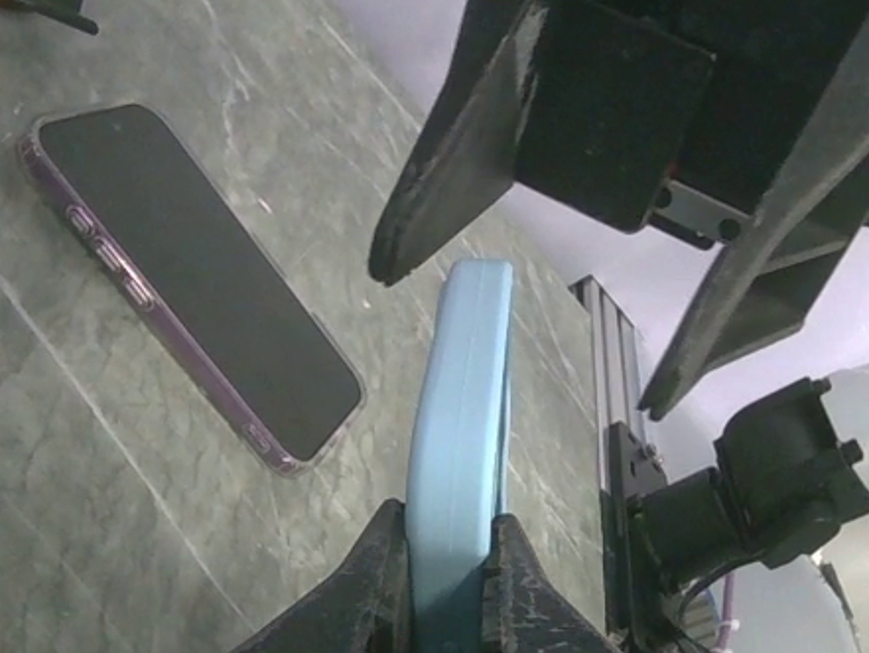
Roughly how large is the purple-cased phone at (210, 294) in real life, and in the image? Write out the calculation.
Physical size ≈ 14.6 cm
Endpoints: (68, 114), (326, 441)
Size in the image = sqrt((326 - 68)^2 + (441 - 114)^2) = 417 px
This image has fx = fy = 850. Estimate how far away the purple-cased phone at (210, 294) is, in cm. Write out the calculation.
Distance from the camera = focal length * physical size / size in the image = 850 * 14.6 / 417 = 29.8 cm
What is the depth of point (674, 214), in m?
0.221
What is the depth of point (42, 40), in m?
0.317
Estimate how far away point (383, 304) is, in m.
0.437
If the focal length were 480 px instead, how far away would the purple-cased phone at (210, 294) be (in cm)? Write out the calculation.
Distance from the camera = focal length * physical size / size in the image = 480 * 14.6 / 417 = 16.8 cm
